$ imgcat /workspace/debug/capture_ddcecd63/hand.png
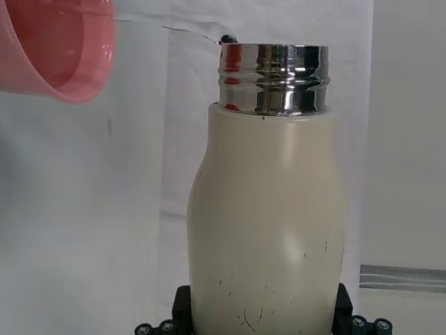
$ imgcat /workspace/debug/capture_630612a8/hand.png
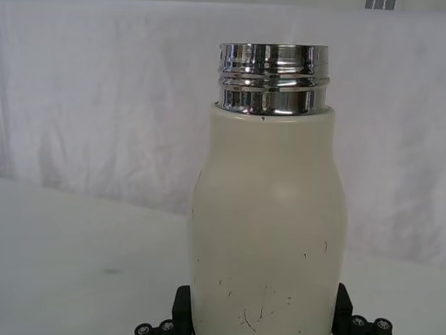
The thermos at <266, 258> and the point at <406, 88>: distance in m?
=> Roughly 0.413 m.
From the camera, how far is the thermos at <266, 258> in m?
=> 0.118 m from the camera.
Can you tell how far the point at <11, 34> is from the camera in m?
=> The camera is 0.631 m from the point at <11, 34>.
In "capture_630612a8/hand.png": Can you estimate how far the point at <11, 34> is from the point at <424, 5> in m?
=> About 0.729 m apart.
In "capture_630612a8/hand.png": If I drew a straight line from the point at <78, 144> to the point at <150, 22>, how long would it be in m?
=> 0.259 m
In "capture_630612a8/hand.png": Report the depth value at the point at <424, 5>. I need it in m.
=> 0.599 m, roughly.
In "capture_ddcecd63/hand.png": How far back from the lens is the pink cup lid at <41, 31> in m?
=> About 0.154 m.
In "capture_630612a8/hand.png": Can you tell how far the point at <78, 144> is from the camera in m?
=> Estimated at 0.647 m.
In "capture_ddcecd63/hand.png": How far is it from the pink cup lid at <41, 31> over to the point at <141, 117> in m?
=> approx 0.264 m
